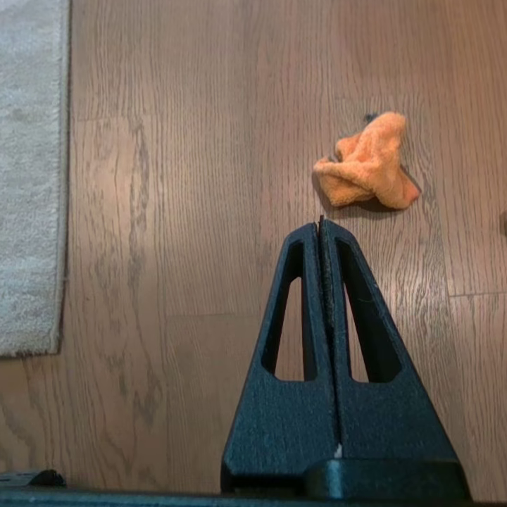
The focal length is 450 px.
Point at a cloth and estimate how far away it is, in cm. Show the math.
Location: (368, 163)
Edges: (315, 176), (400, 159)
Apparent size = √((400 - 315)² + (176 - 159)²) = 87 px
Actual size ≈ 11.4 cm
Depth = focal length × actual size / apparent size = 450 × 11.4 / 87 = 59.0 cm
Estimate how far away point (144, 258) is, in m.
0.62
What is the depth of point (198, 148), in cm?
64.7
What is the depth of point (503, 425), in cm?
56.5
